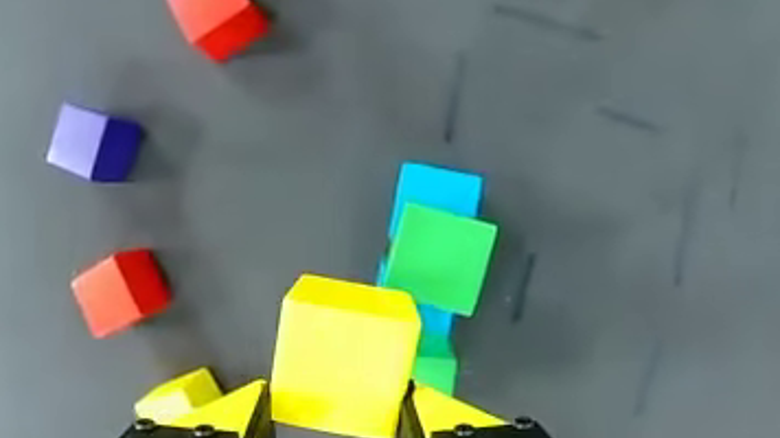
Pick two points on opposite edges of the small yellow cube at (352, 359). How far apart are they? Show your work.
Real span: about 3.0 cm
Opposite edges: (276, 346), (412, 370)
Span in the image = sqrt((412 - 276)^2 + (370 - 346)^2) = 138 px
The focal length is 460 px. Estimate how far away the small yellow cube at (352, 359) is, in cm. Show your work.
Distance = focal length * real span / span in the image = 460 * 3.0 / 138 = 10.0 cm
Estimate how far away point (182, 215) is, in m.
0.21
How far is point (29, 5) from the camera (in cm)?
21.1
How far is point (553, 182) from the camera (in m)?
0.19
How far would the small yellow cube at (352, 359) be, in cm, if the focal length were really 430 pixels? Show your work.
Distance = focal length * real span / span in the image = 430 * 3.0 / 138 = 9.3 cm
